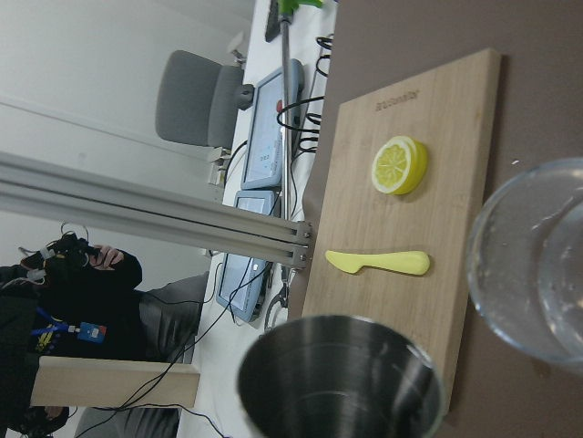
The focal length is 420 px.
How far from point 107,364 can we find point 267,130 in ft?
2.385

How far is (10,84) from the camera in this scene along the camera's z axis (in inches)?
82.31

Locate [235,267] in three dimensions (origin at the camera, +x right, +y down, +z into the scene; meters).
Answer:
(-0.138, 0.113, 1.038)

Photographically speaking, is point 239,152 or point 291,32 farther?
point 239,152

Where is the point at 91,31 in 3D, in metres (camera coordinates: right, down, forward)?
(-1.078, -1.021, 2.271)

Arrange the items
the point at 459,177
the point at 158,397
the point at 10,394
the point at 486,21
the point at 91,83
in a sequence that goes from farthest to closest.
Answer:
the point at 91,83, the point at 158,397, the point at 10,394, the point at 486,21, the point at 459,177

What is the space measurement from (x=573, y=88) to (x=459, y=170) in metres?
0.106

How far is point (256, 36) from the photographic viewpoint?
4.404ft

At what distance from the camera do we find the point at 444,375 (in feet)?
1.190

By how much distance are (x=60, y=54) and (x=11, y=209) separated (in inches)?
84.55

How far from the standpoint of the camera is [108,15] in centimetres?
231.7

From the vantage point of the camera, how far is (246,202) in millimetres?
1055

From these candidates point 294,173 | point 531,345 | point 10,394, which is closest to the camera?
point 531,345

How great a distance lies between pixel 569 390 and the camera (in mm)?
289

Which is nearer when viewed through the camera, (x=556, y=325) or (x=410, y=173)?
(x=556, y=325)

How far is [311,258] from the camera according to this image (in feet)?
1.952

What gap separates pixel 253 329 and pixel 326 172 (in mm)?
478

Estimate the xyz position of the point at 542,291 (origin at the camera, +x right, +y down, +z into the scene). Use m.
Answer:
(0.090, 0.025, 0.152)

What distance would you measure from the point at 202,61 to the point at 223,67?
10.2 cm

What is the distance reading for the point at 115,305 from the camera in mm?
1442

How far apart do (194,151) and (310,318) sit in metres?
2.441

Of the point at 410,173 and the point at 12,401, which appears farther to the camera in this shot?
the point at 12,401

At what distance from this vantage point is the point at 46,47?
216.4 cm
